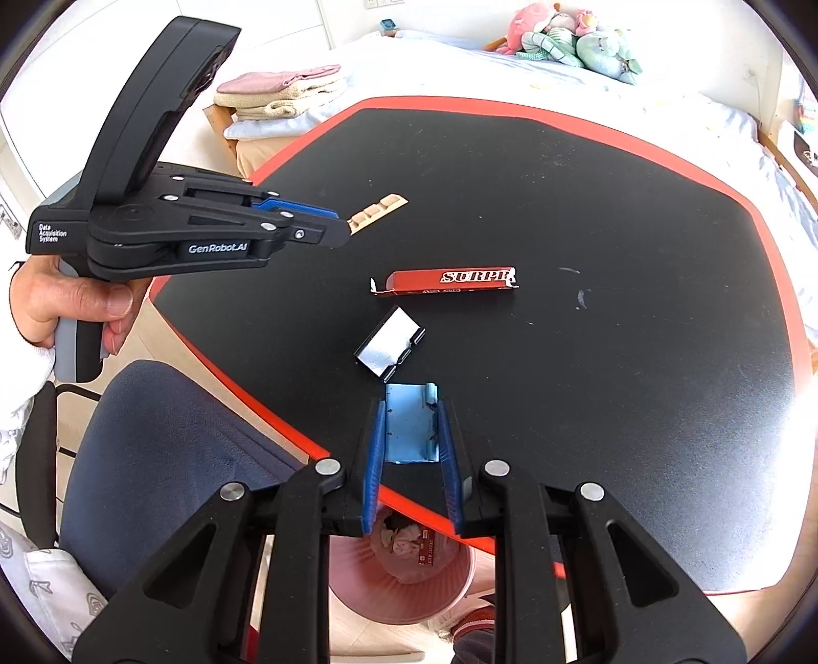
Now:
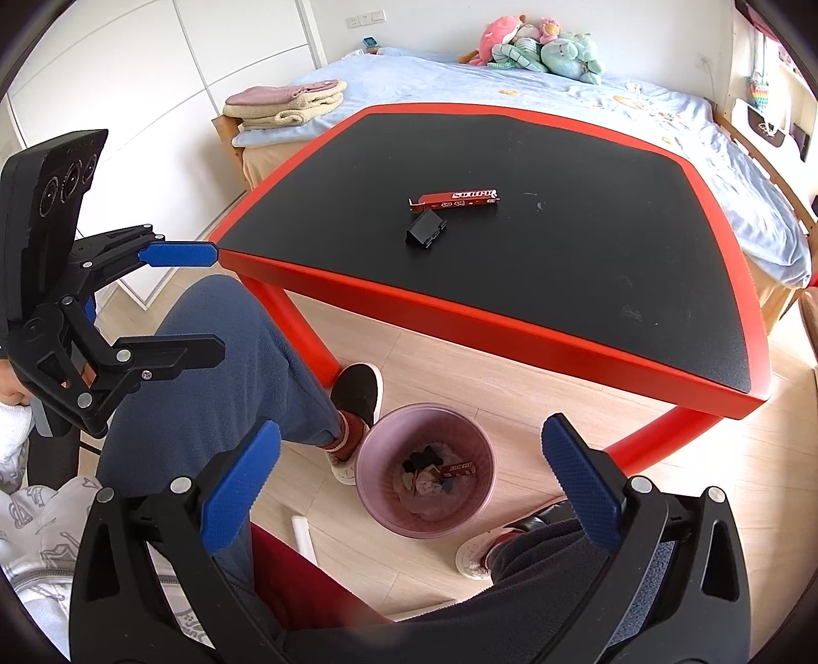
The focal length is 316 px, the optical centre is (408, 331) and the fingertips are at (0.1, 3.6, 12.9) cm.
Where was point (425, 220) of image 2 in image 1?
[388, 333]
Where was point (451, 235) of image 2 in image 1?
[432, 344]
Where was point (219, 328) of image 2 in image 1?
[143, 445]
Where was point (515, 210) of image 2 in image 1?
[541, 303]
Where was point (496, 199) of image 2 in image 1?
[512, 287]
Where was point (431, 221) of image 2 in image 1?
[399, 334]
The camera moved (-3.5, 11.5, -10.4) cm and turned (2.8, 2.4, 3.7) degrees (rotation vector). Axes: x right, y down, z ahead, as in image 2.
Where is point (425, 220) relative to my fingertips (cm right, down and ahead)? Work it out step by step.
Same point in image 1: (388, 333)
Lens distortion: small
With the camera's turn undone = (388, 333) rotated by (-2.8, -2.4, -3.7) degrees = (375, 350)
Disparity in y = 350 − 220 = 130 px
Pixels from centre = 350 − 331 = 19 px
Depth = (focal length × move down − pixels from centre × move ahead) ÷ disparity = (316 × 11.5 − 19 × (-10.4)) ÷ 130 = (3634 − (-197.6)) ÷ 130 = 3831.6 ÷ 130 = 29.5 cm
Right of the camera ≈ 1.7 cm
Down from the camera ≈ -10.8 cm
Offset = (right, down, depth) − fingertips = (1.7, -10.8, 29.5) − (0.1, 3.6, 12.9) = (1.6, -14.4, 16.6) cm
Between the fingers? no
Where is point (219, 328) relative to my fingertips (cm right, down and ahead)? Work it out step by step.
Same point in image 1: (143, 445)
Lens distortion: too large to triangulate
Estimated depth ≈ 25.2 cm
Right of the camera ≈ -17.3 cm
Down from the camera ≈ -0.2 cm
Offset = (right, down, depth) − fingertips = (-17.3, -0.2, 25.2) − (0.1, 3.6, 12.9) = (-17.4, -3.8, 12.3) cm
Between the fingers? no
